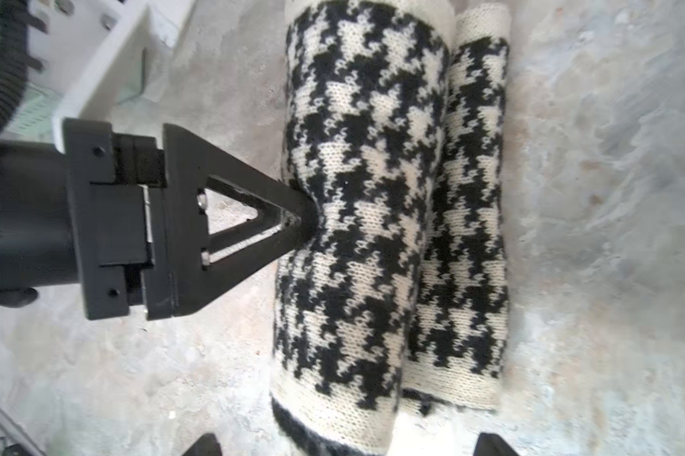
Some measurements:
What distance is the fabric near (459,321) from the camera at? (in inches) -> 7.4 in.
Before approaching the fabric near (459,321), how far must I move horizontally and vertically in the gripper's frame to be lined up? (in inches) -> Right by 2.4 in and down by 1.0 in.
